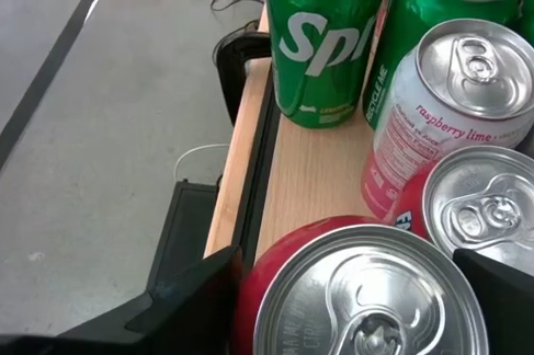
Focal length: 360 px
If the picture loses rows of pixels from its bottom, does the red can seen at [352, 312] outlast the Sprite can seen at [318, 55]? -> No.
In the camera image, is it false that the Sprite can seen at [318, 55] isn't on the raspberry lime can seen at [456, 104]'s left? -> Yes.
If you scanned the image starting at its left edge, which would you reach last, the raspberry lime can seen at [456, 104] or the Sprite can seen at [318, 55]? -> The raspberry lime can.
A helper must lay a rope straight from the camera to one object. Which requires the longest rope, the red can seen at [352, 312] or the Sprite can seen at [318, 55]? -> The Sprite can.
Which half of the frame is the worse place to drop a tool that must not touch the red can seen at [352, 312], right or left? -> Right.
